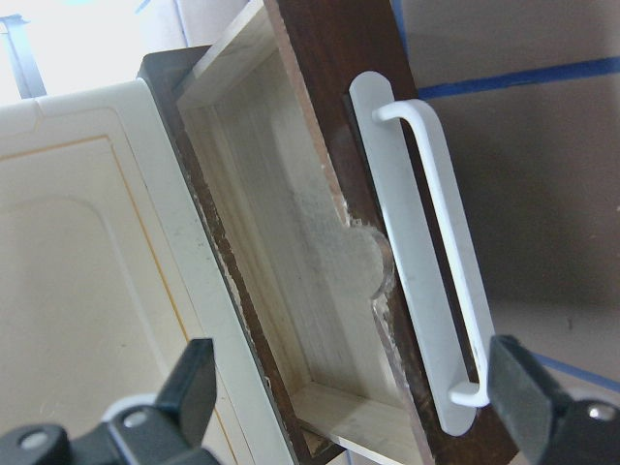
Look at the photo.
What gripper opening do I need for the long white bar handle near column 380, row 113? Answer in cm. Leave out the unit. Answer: 3.8
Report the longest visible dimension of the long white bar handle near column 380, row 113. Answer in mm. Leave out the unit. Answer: 174
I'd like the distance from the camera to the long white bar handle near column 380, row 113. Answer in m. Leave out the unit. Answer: 0.225
